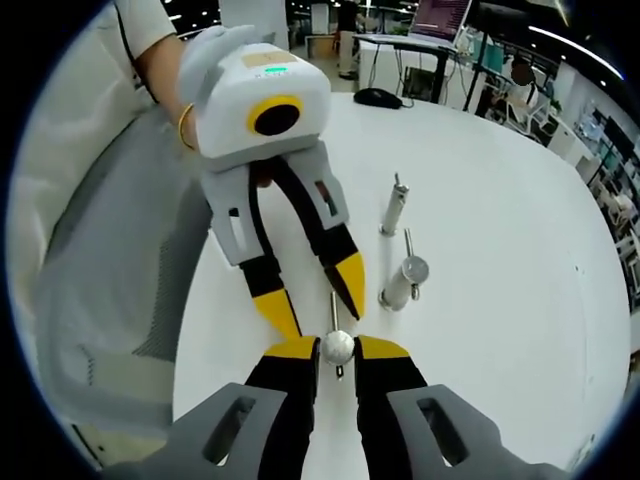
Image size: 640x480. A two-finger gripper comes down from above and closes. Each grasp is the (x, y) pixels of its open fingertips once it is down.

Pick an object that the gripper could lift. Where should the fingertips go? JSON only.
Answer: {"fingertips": [[373, 203], [409, 204]]}

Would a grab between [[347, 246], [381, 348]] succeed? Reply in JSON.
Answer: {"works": false, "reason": "misses"}

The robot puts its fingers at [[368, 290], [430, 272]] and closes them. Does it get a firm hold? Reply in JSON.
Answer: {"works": true}

